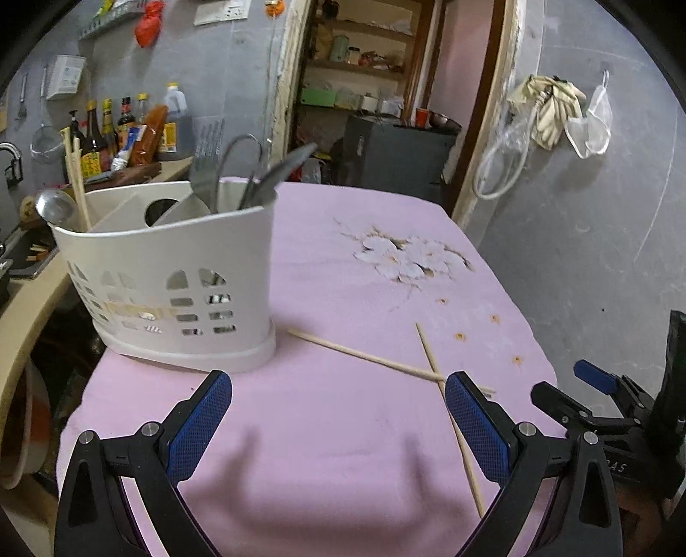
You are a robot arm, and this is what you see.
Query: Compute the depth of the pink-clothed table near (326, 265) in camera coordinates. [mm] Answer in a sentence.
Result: In this image, the depth of the pink-clothed table near (326, 265) is roughly 308 mm.
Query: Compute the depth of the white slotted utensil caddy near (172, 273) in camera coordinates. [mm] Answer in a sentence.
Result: In this image, the depth of the white slotted utensil caddy near (172, 273) is roughly 121 mm.
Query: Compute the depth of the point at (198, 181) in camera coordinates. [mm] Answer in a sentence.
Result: In this image, the depth of the point at (198, 181) is roughly 148 mm.
